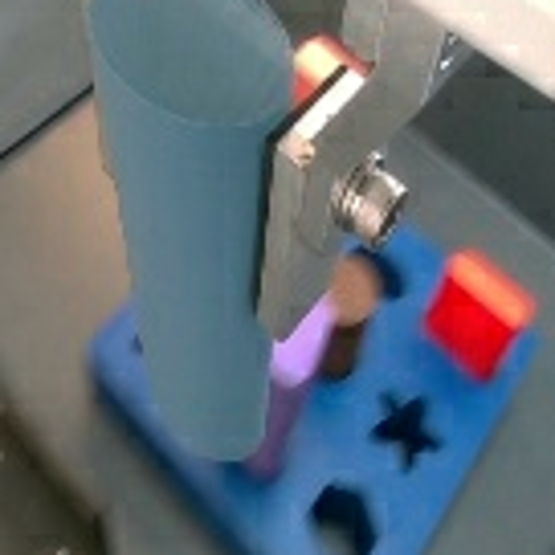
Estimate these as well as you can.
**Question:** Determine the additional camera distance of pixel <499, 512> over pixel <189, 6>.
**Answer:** Pixel <499, 512> is farther by 343 millimetres.

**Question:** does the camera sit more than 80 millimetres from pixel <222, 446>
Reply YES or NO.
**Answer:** YES

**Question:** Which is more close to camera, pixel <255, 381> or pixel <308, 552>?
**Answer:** Pretty sure it's pixel <255, 381>.

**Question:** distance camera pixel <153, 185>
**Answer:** I'd estimate 121 millimetres.

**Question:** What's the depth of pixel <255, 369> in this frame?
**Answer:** 159 millimetres or so.

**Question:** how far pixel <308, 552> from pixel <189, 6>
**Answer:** I'd say 307 millimetres.

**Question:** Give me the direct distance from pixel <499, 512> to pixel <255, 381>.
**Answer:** It's about 361 millimetres.

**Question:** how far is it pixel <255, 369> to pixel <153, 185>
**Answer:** 52 millimetres or so.

